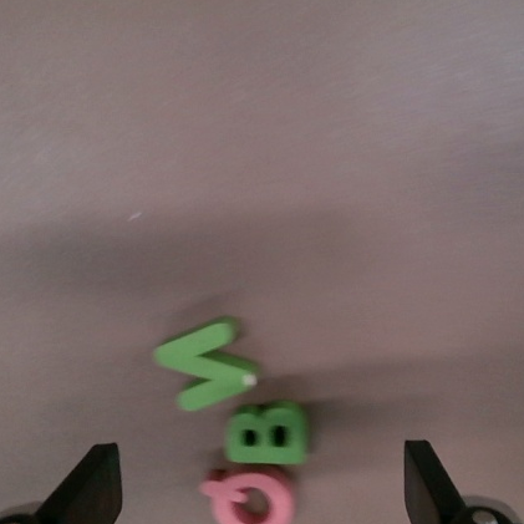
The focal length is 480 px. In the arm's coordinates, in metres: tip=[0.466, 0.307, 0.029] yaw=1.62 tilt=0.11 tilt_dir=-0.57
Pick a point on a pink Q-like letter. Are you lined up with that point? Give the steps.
Pink Q-like letter: pixel (225, 487)
Where the gripper would land: (270, 410)
Gap right in the picture ≈ -0.019 m
Gap up in the picture ≈ -0.035 m
Picture right, in the arm's axes = (cos(yaw), sin(yaw)) = (cos(1.62), sin(1.62)) = (-0.049, 0.999)
Picture up, in the arm's axes = (-sin(yaw), cos(yaw)) = (-0.999, -0.049)
Move = gap right · picture right + gap up · picture up = -0.019 · (-0.049, 0.999) + (-0.035) · (-0.999, -0.049) = (0.036, -0.017) m
Target = tip + move = (0.466, 0.307) + (0.036, -0.017) = (0.502, 0.290) m
Length of the move = √(0.036² + (-0.017)²) = 0.040 m
Lined up (within 0.02 m)? 0.040 ≥ 0.02, so no
